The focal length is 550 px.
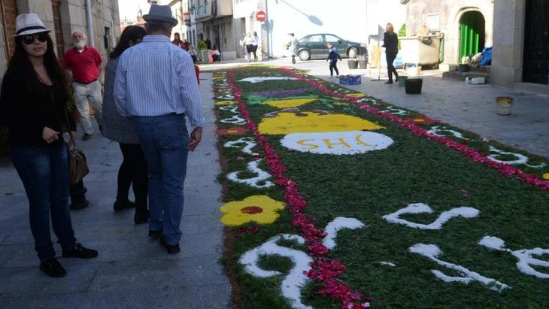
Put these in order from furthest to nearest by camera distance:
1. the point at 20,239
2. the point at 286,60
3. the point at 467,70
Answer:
the point at 286,60
the point at 467,70
the point at 20,239

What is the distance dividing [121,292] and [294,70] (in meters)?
19.9

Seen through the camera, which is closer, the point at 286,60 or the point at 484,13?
the point at 484,13

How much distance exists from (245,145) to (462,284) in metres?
4.83

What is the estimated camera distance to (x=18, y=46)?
3784 mm

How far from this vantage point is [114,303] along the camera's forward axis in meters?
3.46

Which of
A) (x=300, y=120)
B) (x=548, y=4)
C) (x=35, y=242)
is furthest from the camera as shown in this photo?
(x=548, y=4)

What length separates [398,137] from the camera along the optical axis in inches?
319

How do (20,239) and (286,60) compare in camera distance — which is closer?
(20,239)

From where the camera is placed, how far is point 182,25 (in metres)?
68.3

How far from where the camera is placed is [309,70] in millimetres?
23185

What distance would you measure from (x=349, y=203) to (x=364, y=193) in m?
0.36

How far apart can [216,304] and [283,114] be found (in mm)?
7486

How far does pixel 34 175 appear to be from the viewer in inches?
147

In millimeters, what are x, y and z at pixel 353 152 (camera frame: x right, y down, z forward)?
(1048, -30, 7318)

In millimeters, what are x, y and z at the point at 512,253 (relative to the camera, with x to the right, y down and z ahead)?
(1689, 704, 3950)

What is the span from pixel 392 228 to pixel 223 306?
1709mm

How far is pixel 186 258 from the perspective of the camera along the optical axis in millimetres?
4139

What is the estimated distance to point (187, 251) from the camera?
4.26 m

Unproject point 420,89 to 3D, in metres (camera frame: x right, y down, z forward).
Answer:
(3.53, -1.58, 13.35)

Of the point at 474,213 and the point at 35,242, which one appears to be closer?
the point at 35,242

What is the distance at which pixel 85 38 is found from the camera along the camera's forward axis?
8.77 meters

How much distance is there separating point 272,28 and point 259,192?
102 feet
